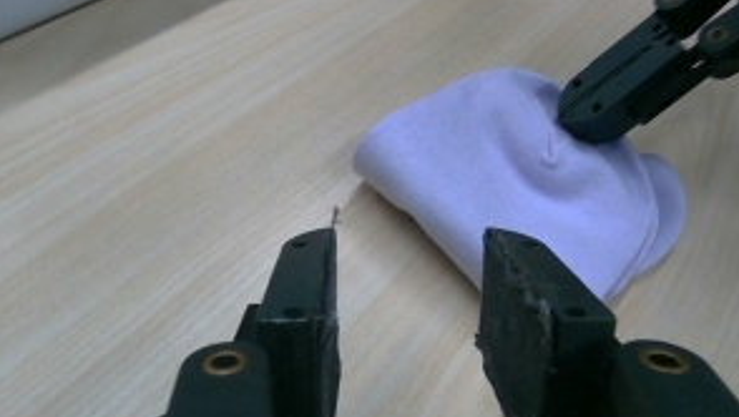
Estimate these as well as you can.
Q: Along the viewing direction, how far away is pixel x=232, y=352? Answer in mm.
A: about 70 millimetres
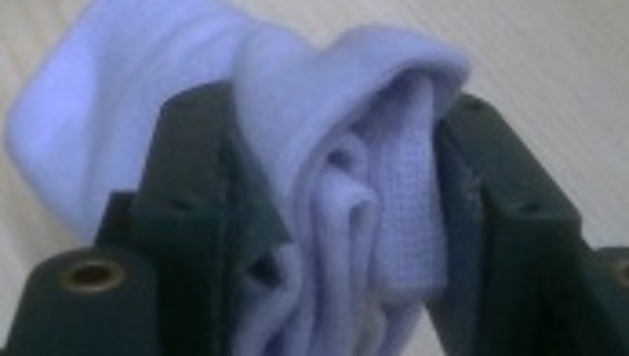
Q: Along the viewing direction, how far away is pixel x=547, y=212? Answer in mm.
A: about 76 millimetres
